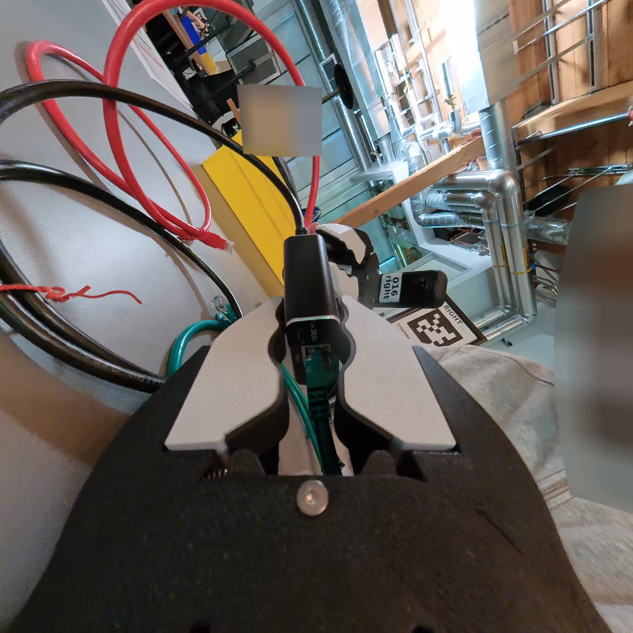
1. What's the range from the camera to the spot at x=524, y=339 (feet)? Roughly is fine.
10 feet or so.
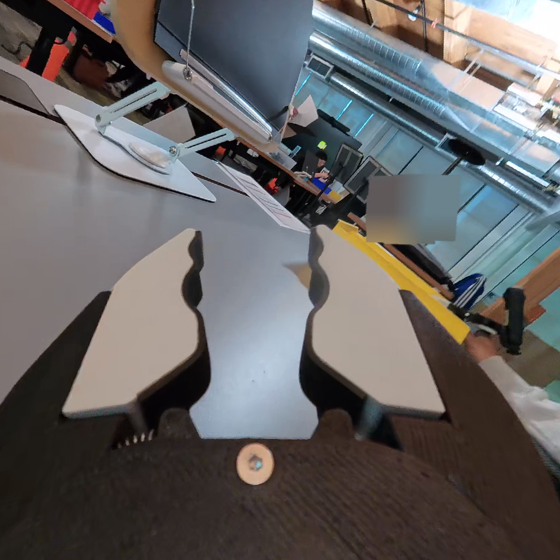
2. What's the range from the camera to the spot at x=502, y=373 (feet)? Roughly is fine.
2 feet or so.
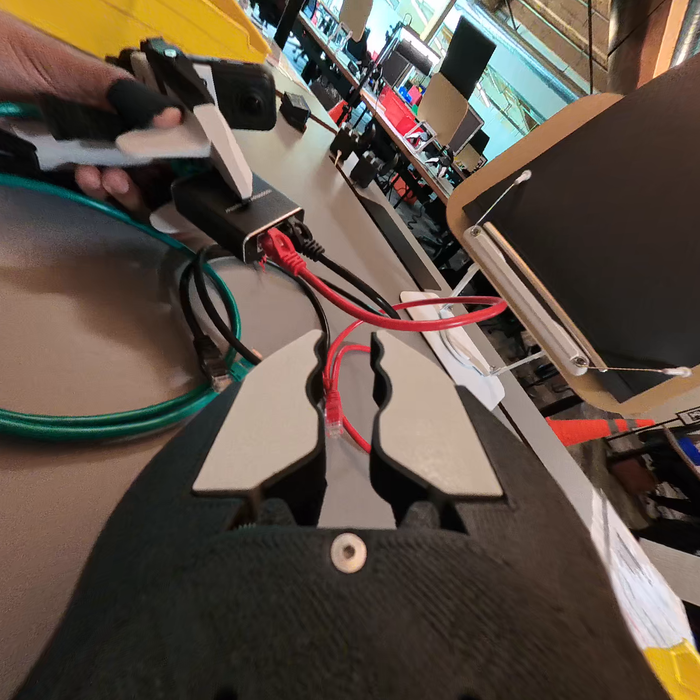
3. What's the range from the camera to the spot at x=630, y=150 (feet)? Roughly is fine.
1 foot or so.
